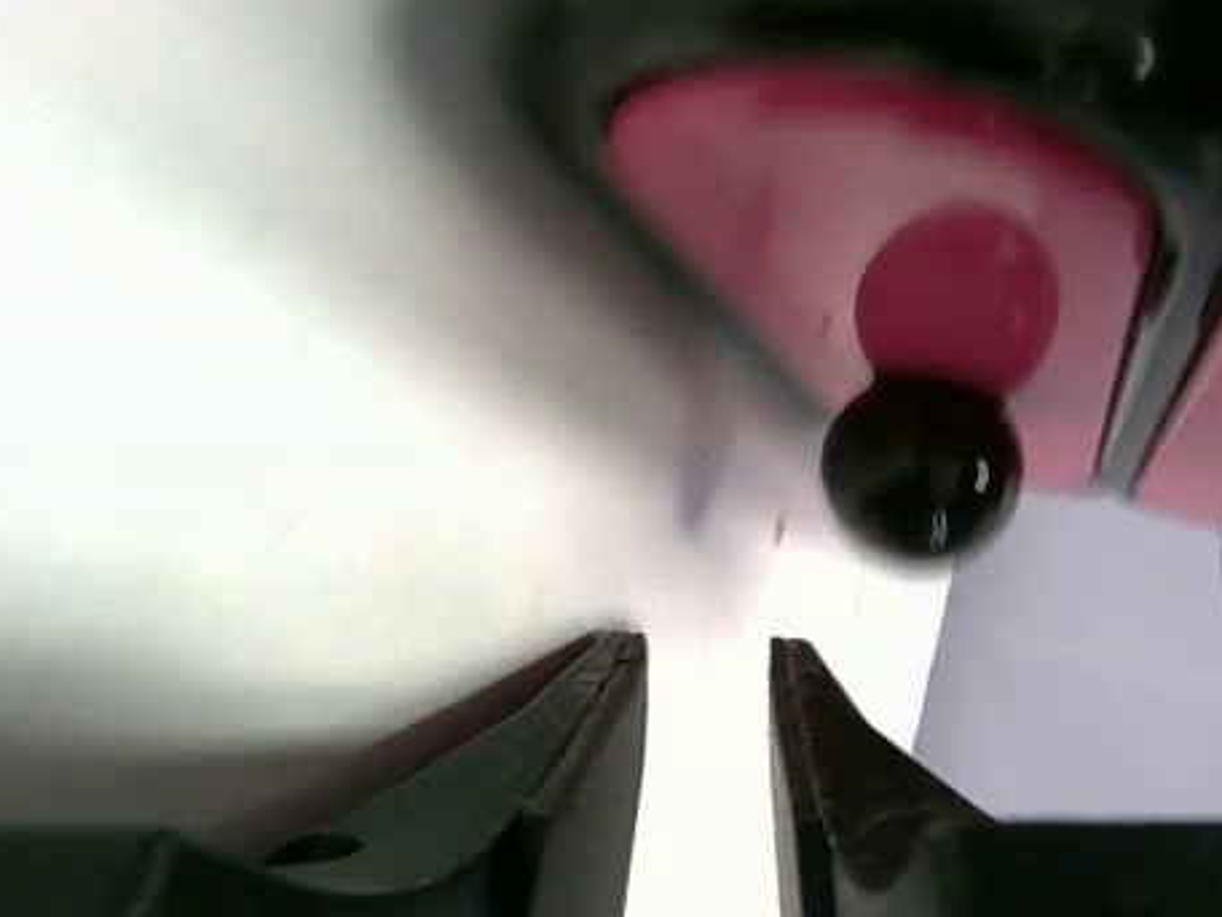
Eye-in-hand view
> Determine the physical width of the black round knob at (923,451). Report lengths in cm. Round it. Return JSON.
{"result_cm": 3}
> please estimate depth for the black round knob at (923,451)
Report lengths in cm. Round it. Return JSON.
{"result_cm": 14}
